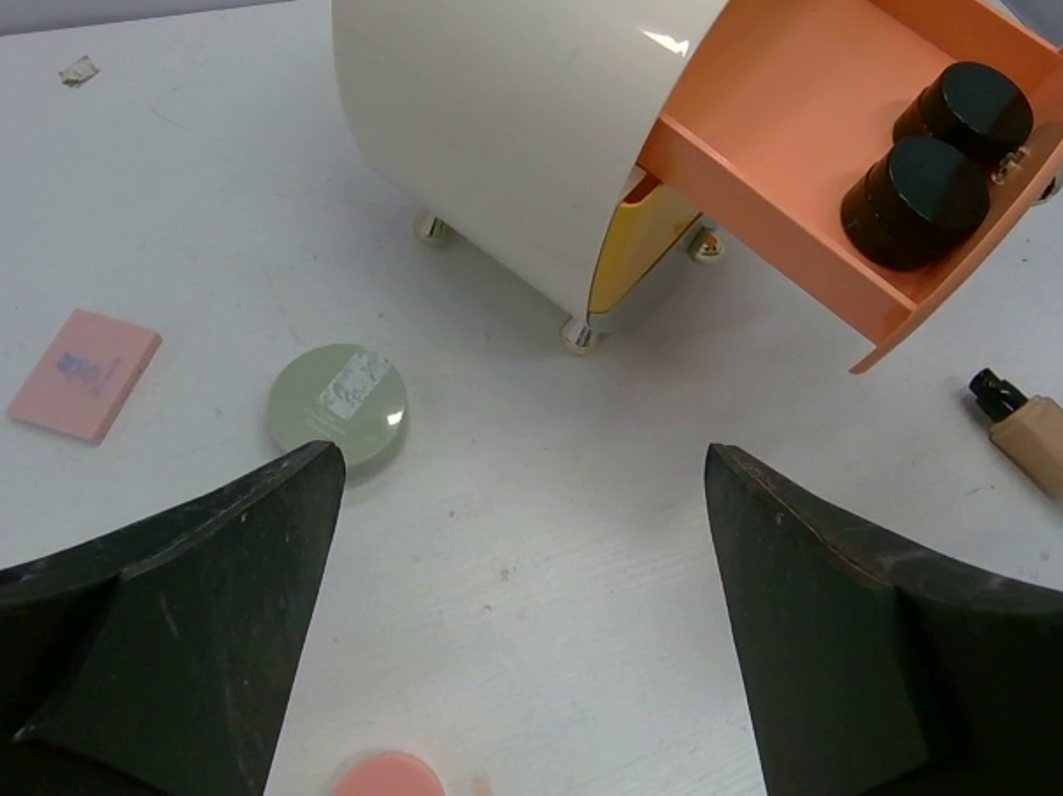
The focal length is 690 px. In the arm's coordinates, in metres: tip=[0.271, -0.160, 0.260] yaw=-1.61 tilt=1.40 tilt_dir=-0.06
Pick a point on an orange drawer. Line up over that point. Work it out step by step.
Orange drawer: at (786, 104)
Going straight down, the gripper lands at: (473, 639)
Offset right in the picture ≈ 0.123 m
Offset up in the picture ≈ 0.206 m
Picture right, in the arm's axes = (cos(yaw), sin(yaw)) = (cos(-1.61), sin(-1.61)) = (-0.039, -0.999)
Picture up, in the arm's axes = (-sin(yaw), cos(yaw)) = (0.999, -0.039)
Move = offset right × picture right + offset up × picture up = 0.123 × (-0.039, -0.999) + 0.206 × (0.999, -0.039) = (0.201, -0.131) m
New position = tip + move = (0.271, -0.160) + (0.201, -0.131) = (0.472, -0.291) m
Distance to move = √(0.201² + (-0.131)²) = 0.240 m
Already lined up (within 0.02 m)? 0.240 ≥ 0.02, so no
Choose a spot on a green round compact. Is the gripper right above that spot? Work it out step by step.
Green round compact: at (341, 393)
Going straight down, the gripper lands at: (473, 639)
Offset right in the picture ≈ -0.082 m
Offset up in the picture ≈ 0.123 m
Picture right, in the arm's axes = (cos(yaw), sin(yaw)) = (cos(-1.61), sin(-1.61)) = (-0.039, -0.999)
Picture up, in the arm's axes = (-sin(yaw), cos(yaw)) = (0.999, -0.039)
Move = offset right × picture right + offset up × picture up = -0.082 × (-0.039, -0.999) + 0.123 × (0.999, -0.039) = (0.126, 0.077) m
New position = tip + move = (0.271, -0.160) + (0.126, 0.077) = (0.397, -0.083) m
Distance to move = √(0.126² + 0.077²) = 0.148 m
Lined up (within 0.02 m)? 0.148 ≥ 0.02, so no
